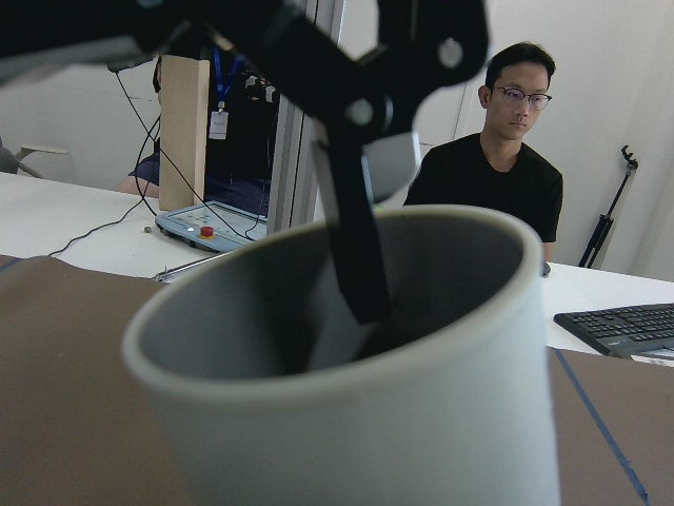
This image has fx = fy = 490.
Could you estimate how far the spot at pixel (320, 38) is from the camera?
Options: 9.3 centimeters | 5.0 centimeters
9.3 centimeters
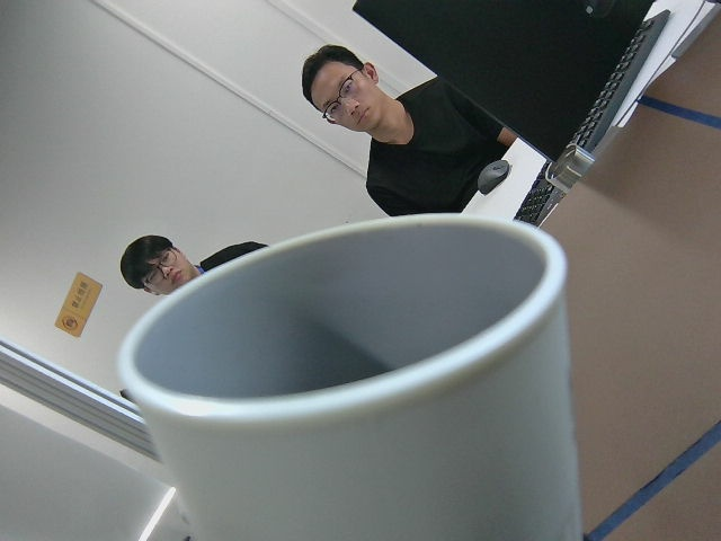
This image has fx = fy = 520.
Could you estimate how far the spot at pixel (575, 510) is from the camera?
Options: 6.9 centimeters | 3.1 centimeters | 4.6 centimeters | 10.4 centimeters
10.4 centimeters
